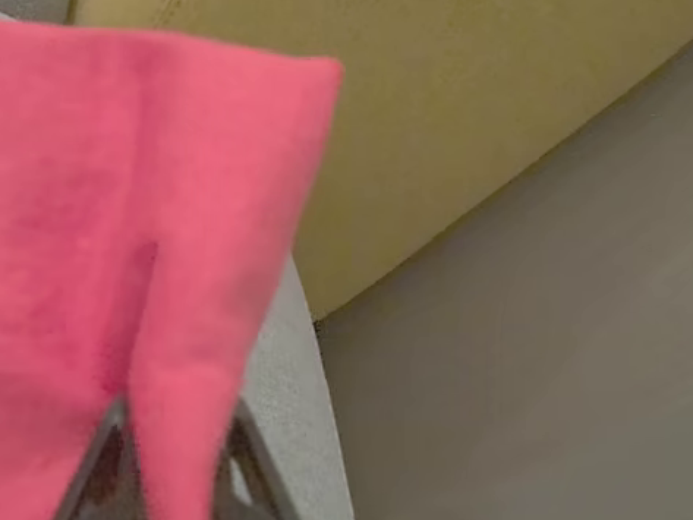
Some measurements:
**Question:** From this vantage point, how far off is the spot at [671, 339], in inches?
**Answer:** approx. 18.6in

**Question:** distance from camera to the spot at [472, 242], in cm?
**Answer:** approx. 56.6cm

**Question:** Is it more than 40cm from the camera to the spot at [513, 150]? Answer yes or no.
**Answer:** yes

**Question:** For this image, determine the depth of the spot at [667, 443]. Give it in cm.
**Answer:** approx. 51.9cm

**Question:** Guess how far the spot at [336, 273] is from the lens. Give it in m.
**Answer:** approx. 0.584m

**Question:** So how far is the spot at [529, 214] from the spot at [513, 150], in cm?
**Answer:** approx. 4.9cm

